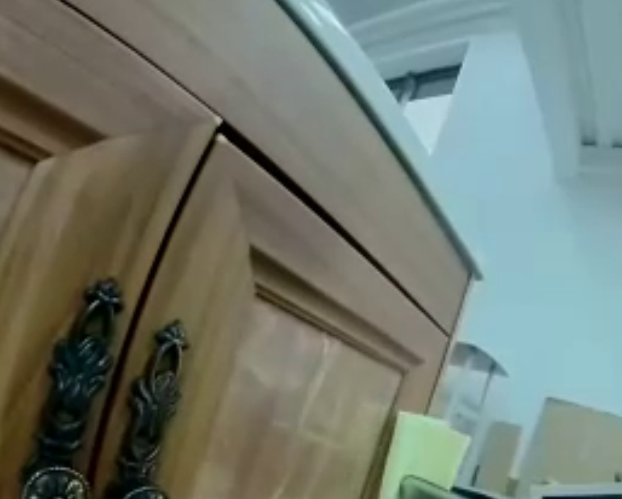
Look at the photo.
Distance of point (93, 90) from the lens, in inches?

4.9 in

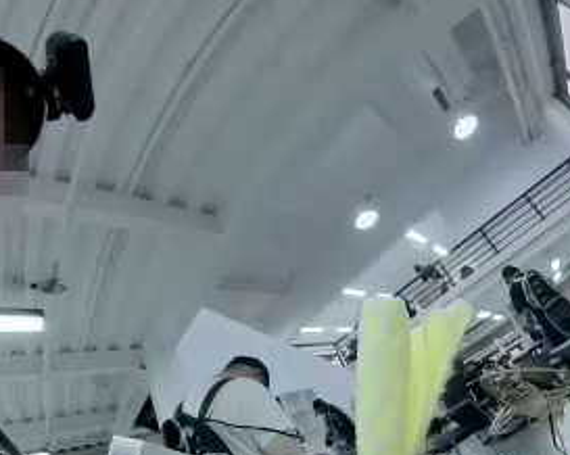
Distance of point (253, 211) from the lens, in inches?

94.6 in

